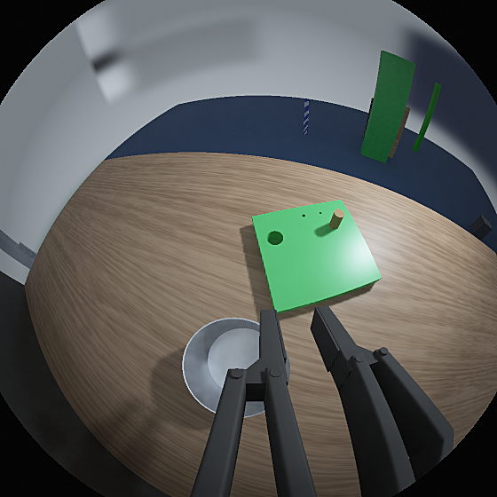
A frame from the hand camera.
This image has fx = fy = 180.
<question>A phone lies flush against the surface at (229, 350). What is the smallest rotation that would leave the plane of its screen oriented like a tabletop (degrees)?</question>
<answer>0 degrees</answer>
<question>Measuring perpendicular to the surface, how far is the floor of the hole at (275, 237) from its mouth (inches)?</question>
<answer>0.8 in</answer>
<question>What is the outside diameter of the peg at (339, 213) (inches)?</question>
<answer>0.7 in</answer>
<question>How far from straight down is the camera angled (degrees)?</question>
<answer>30 degrees</answer>
